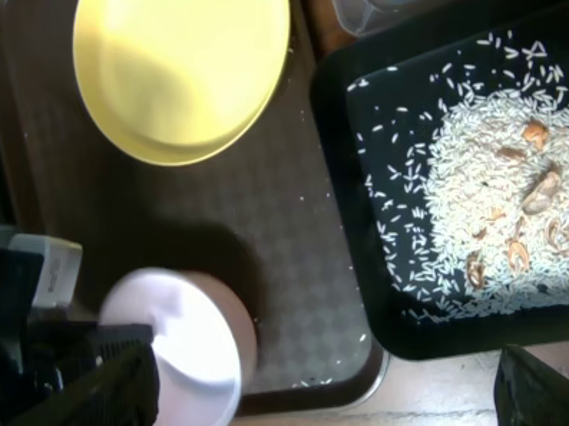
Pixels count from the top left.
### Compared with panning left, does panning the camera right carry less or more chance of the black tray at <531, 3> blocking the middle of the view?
more

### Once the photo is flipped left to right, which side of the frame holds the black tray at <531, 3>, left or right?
left

